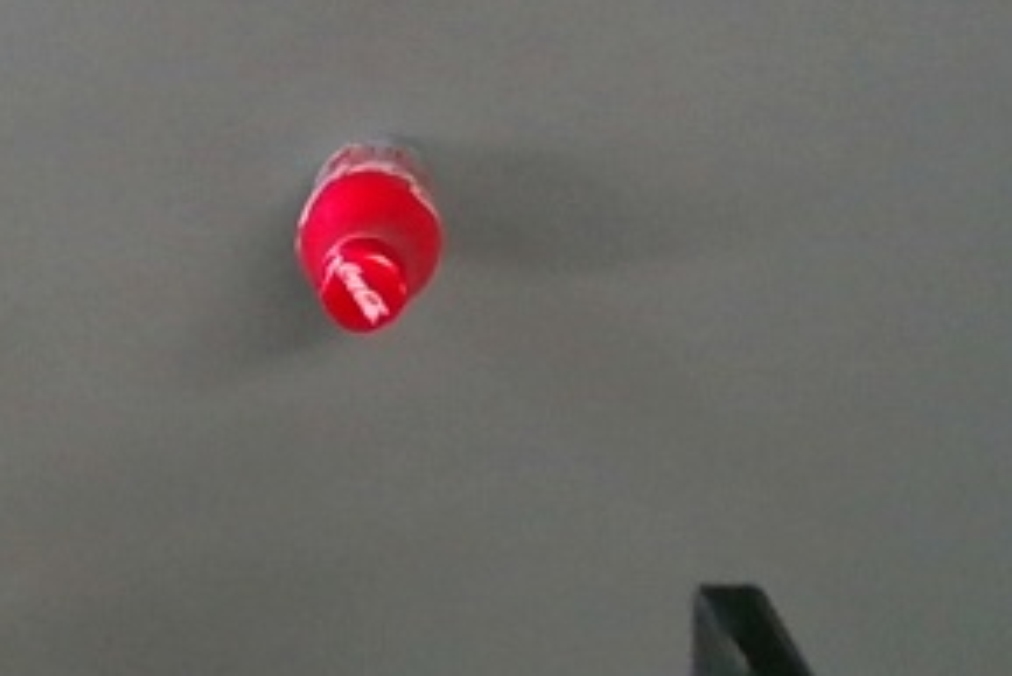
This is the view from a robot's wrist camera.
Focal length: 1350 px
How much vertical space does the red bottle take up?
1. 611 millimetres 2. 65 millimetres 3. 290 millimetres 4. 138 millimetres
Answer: 4
